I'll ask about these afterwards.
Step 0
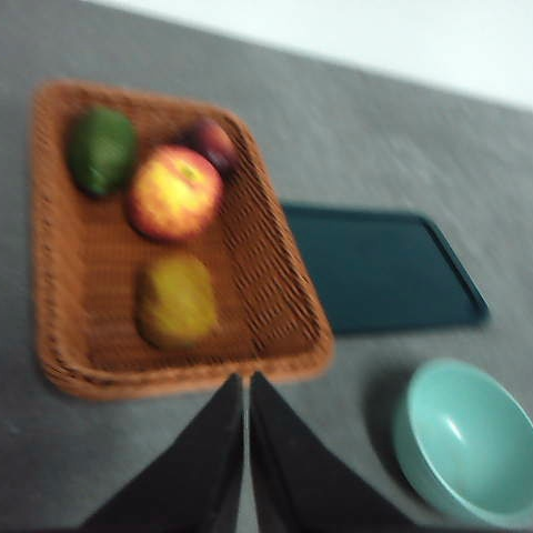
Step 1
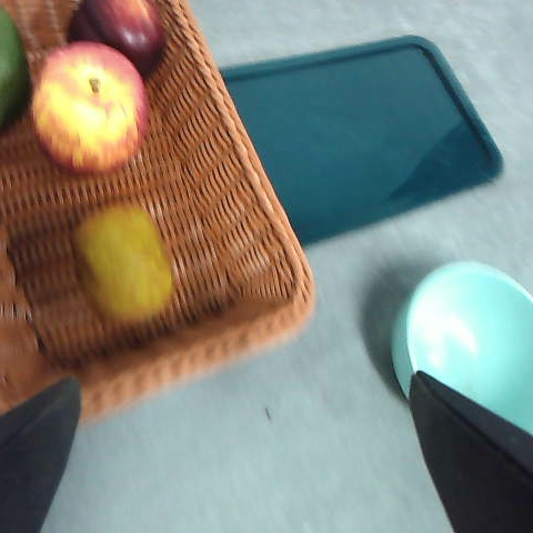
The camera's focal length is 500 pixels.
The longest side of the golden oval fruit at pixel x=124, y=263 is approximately 6.9 cm.
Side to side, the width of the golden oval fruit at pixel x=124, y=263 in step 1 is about 4.8 cm.
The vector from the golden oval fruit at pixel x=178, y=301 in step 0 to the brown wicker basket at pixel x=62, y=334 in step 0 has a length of 8.0 cm.
